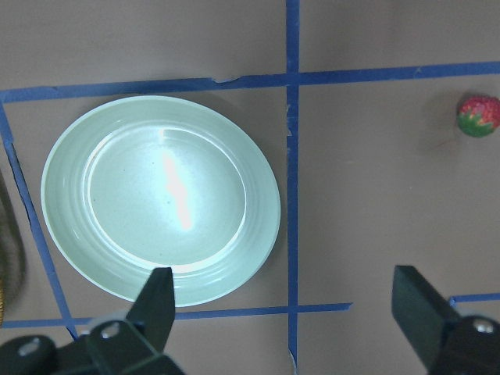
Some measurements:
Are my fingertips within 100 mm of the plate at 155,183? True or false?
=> false
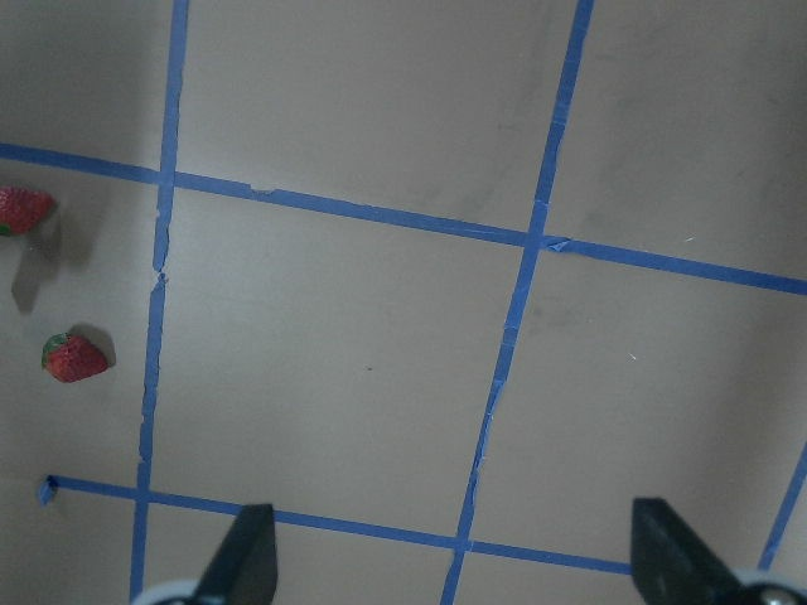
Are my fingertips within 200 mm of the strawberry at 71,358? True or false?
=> false
